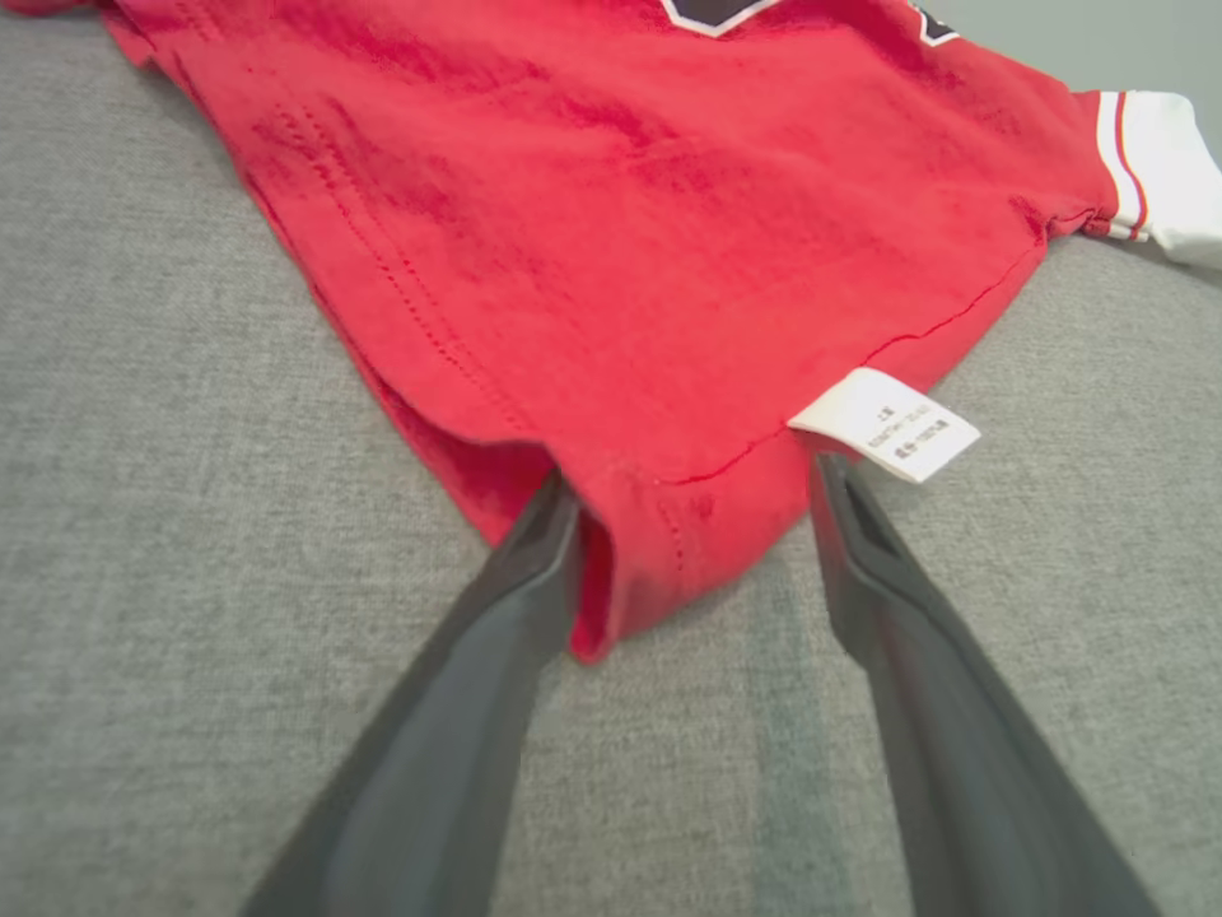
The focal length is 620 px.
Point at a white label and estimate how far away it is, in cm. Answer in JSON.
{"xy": [872, 412], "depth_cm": 12.8}
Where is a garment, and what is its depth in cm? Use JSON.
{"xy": [635, 208], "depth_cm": 15.6}
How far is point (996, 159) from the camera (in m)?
0.226
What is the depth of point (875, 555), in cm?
8.3
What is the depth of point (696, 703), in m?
0.101
